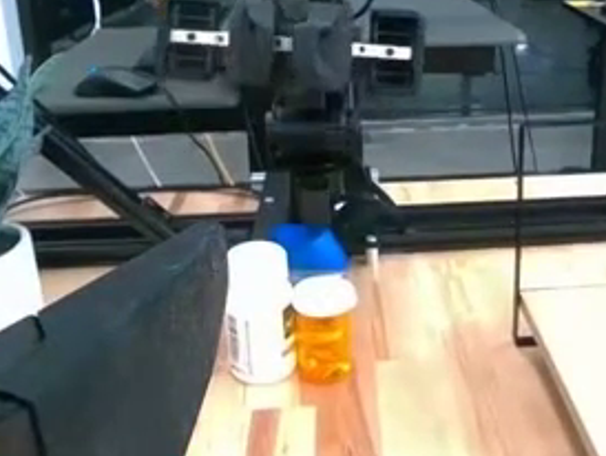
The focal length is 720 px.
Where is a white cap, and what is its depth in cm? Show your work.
Location: (326, 295)
Opposite edges: (294, 300), (356, 291)
Apparent size = √((356 − 294)² + (300 − 291)²) = 63 px
Physical size ≈ 4.5 cm
Distance from the camera = focal length × physical size / apparent size = 720 × 4.5 / 63 = 51.4 cm
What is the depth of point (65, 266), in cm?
68.6
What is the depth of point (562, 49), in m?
3.661
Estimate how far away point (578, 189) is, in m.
0.827
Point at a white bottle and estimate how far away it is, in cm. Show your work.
Location: (257, 293)
Opposite edges: (254, 241), (262, 383)
Apparent size = √((262 − 254)² + (383 − 241)²) = 142 px
Physical size ≈ 10.4 cm
Distance from the camera = focal length × physical size / apparent size = 720 × 10.4 / 142 = 52.7 cm
